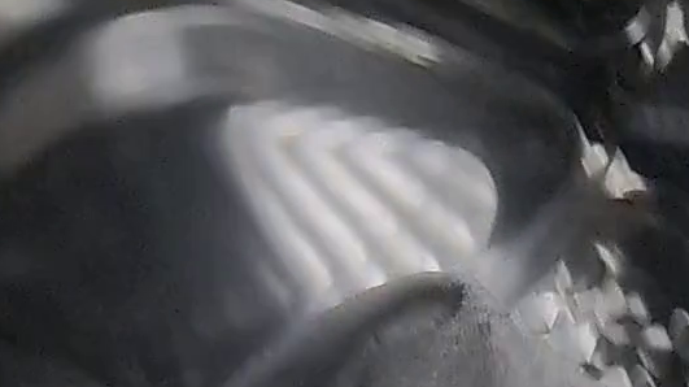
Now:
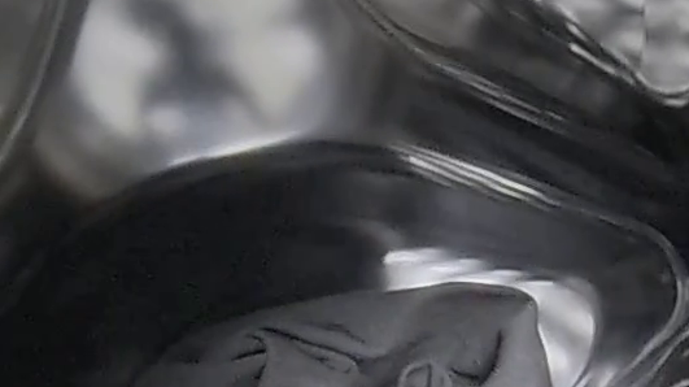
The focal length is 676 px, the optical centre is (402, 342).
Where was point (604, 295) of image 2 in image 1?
[499, 158]
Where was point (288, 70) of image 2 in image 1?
out of view
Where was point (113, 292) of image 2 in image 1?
out of view
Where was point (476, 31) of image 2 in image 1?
out of view
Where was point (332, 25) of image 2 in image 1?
out of view
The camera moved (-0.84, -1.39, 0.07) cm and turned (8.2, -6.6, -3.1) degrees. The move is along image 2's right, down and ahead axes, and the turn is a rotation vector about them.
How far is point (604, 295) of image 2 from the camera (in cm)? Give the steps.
Same point in image 1: (499, 158)
Lens distortion: small
Without the rotation = (499, 158) rotated by (-8.2, 6.6, 3.1) degrees = (584, 263)
Shift in y = 263 - 295 = -32 px
Pixels from centre = 263 - 342 = -79 px
Depth = (focal length · move down - pixels from centre · move ahead) / shift = (676 · (-1.39) - (-79) · 0.07) / (-32) = (-939.64 - (-5.53)) / (-32) = -934.11 / (-32) = 29.2 cm
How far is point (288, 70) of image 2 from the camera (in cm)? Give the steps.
Same point in image 1: out of view, so can't triangulate
Estimated depth ≈ 19.3 cm
